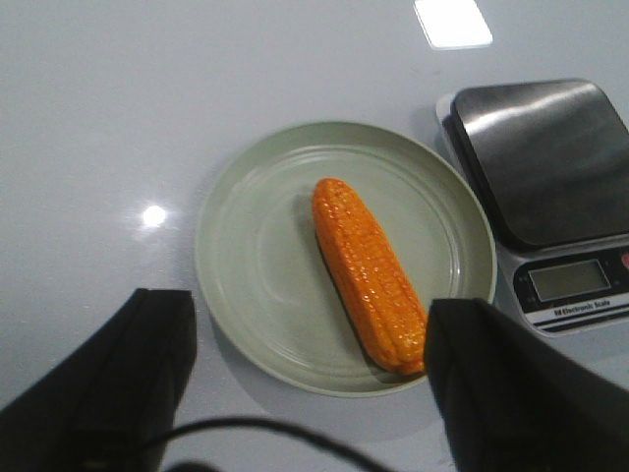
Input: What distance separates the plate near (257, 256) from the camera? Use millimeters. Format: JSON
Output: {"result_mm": 322}
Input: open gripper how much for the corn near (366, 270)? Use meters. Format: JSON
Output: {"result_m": 0.041}
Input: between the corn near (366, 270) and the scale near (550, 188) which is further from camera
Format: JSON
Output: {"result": "scale"}
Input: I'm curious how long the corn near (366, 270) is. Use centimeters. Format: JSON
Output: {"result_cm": 13.3}
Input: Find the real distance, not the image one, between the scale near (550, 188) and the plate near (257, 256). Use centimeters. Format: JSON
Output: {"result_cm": 21.1}
